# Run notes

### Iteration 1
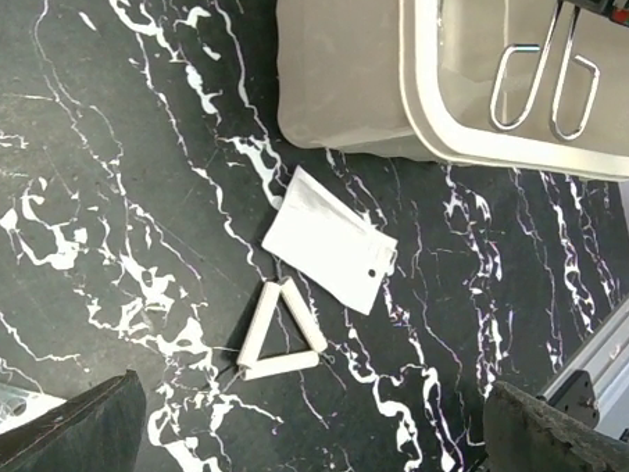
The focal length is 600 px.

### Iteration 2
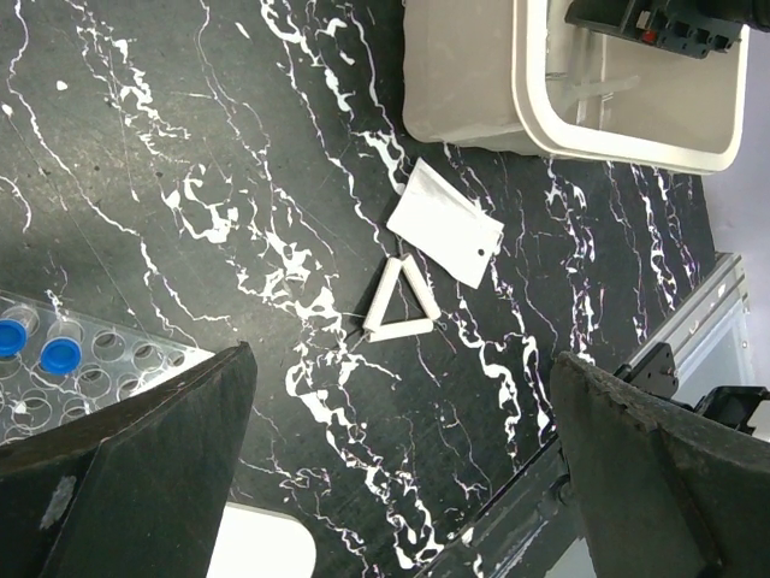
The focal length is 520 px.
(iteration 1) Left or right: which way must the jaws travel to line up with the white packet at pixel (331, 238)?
right
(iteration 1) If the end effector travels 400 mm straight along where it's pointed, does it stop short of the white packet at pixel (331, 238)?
nope
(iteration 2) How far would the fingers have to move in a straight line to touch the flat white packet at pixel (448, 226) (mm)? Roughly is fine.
~259 mm
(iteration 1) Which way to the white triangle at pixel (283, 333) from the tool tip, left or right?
left
